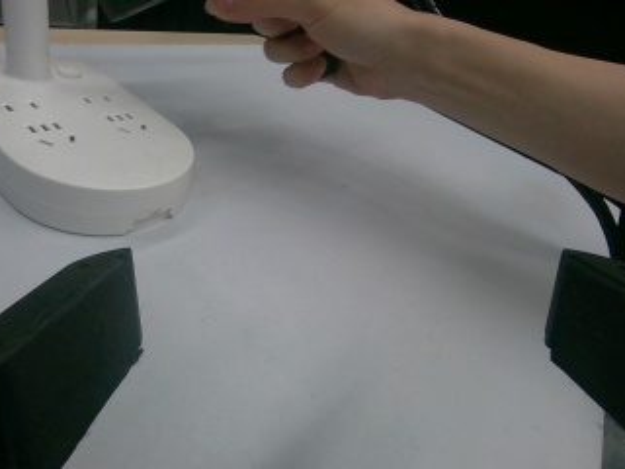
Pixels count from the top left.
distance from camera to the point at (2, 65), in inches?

Maybe 10.1 in.

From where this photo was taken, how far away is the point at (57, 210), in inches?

7.9 in, roughly.

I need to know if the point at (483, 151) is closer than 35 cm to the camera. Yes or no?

no

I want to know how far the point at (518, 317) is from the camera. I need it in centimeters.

28.1 cm.

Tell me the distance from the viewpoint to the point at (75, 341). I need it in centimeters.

Its depth is about 6.9 cm.

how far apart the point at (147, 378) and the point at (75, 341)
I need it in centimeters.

About 10.7 cm, straight-line.

